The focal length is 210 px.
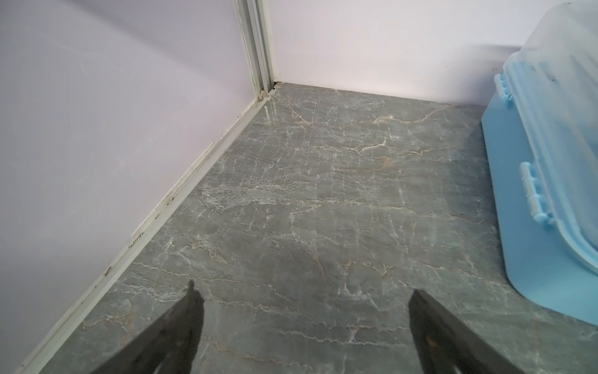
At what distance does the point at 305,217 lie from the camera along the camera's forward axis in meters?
0.229

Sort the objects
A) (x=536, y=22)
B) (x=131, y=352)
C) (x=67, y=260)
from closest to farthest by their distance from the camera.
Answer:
(x=131, y=352)
(x=67, y=260)
(x=536, y=22)

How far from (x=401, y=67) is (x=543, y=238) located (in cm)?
31.5

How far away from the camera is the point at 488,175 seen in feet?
0.804

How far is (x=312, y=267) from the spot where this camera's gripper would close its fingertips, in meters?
0.103

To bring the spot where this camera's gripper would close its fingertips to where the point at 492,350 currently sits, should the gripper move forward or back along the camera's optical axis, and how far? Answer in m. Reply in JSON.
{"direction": "back", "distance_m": 0.032}

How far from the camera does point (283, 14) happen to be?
0.373m

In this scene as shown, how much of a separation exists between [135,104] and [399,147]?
0.336 meters

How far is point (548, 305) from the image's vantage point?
0.158 meters

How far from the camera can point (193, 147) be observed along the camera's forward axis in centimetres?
33.1

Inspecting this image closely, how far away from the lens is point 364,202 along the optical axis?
235 millimetres

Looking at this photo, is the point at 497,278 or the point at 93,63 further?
the point at 93,63

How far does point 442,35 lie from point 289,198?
0.332 m

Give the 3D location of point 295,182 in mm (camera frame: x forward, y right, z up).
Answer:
(262, -6, 3)

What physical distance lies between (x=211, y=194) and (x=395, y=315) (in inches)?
8.95

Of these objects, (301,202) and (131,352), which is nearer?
(131,352)

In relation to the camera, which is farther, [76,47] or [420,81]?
[420,81]

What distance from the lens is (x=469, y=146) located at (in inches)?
10.90

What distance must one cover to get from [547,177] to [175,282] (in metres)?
0.315

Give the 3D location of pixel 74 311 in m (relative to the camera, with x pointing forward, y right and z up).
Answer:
(0.194, -0.210, -0.111)

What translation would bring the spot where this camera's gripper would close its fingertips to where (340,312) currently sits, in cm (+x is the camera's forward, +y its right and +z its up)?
(7.5, 3.3, -4.7)

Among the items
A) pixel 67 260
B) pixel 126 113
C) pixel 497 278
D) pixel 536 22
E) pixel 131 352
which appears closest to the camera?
pixel 131 352

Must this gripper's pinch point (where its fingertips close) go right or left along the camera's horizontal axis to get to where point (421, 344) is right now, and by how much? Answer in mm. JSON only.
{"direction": "right", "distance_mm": 50}

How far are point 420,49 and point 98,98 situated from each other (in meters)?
0.439

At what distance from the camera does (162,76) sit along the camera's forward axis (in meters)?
0.270

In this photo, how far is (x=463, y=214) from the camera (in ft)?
0.711

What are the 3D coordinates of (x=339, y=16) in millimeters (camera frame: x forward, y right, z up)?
(347, 65, 261)
